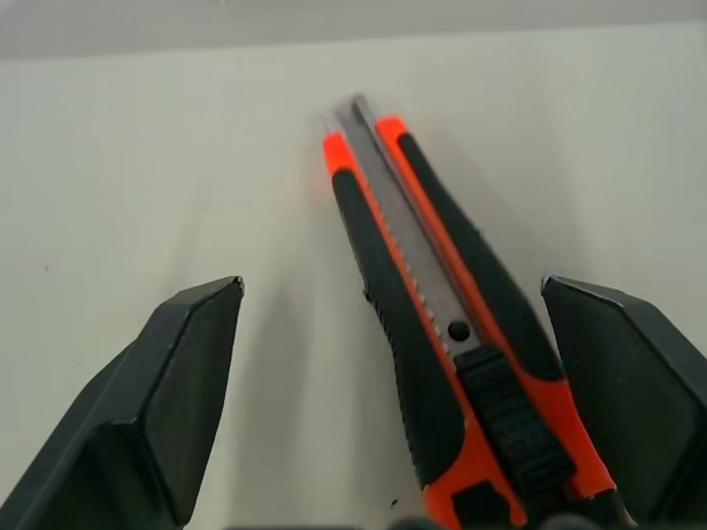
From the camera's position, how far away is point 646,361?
66 millimetres

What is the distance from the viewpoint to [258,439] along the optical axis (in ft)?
0.365

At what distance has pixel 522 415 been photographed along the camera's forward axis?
0.086 meters

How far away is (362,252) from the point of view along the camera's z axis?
117 millimetres

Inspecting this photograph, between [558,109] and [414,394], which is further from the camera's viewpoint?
[558,109]

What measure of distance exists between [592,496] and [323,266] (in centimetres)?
8.7

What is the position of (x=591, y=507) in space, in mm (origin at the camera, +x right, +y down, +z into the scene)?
(41, 42, 77)

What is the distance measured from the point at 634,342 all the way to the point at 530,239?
7.0cm

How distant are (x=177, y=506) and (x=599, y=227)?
129mm

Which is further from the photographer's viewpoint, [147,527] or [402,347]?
[402,347]

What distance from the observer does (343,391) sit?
4.57 inches

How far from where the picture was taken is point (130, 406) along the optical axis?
5.9 cm

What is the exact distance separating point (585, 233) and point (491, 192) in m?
0.031

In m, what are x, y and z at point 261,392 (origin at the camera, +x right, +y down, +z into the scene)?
(-0.024, 0.033, 0.118)

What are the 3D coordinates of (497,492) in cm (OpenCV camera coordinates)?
(2.6, 4.1, 8.0)

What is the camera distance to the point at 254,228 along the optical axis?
14.6cm

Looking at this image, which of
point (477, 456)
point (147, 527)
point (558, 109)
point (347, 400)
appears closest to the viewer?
point (147, 527)

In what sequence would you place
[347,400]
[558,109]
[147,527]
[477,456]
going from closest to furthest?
[147,527], [477,456], [347,400], [558,109]

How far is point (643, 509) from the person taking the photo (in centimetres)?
6.8

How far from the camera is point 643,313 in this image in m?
0.072

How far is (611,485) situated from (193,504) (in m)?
0.070

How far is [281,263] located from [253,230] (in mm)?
16

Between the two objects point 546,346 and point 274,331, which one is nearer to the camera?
point 546,346
